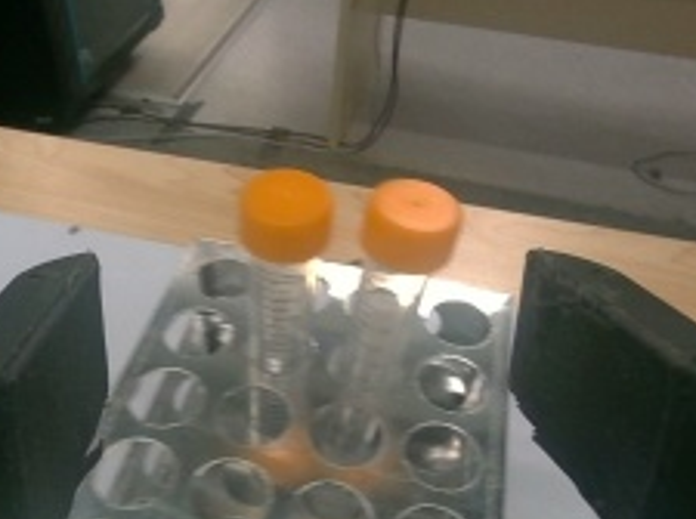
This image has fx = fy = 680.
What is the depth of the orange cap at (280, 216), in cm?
14.6
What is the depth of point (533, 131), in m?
1.708
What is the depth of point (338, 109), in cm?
157.5
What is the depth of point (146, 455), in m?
0.164
